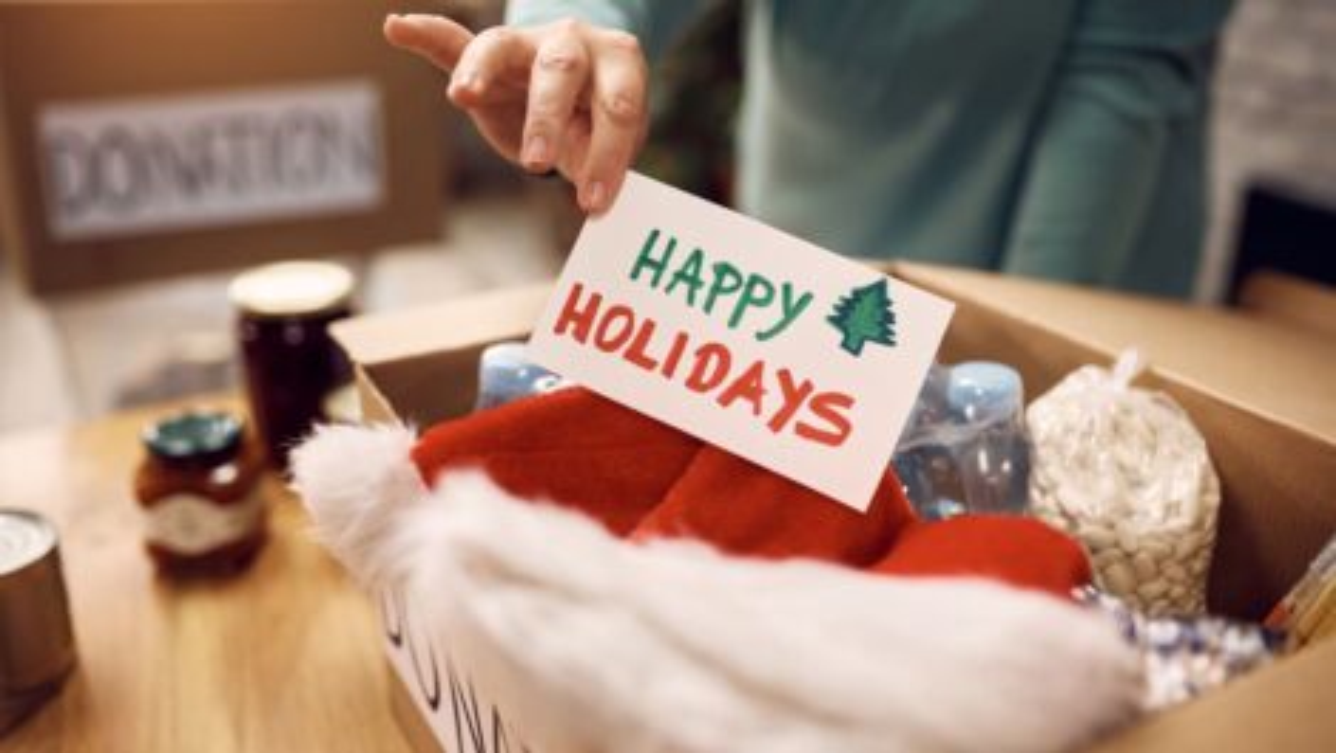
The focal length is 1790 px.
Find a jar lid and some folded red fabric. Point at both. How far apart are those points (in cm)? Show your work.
Jar lid: at (291, 288), depth ≈ 115.7 cm
Folded red fabric: at (726, 495), depth ≈ 74.6 cm
Gap in the image plane ≈ 28.9 cm
Depth gap = 115.7 − 74.6 = 41.1 cm
Straight-line distance = √(gap in the image plane² + depth gap²) = √(28.9² + 41.1²) = 50.2 cm
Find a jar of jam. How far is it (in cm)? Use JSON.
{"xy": [291, 345], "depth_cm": 113.0}
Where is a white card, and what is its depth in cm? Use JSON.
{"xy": [743, 336], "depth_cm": 78.2}
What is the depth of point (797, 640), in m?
0.640
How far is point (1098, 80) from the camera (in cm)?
126.2
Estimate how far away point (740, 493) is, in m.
0.748
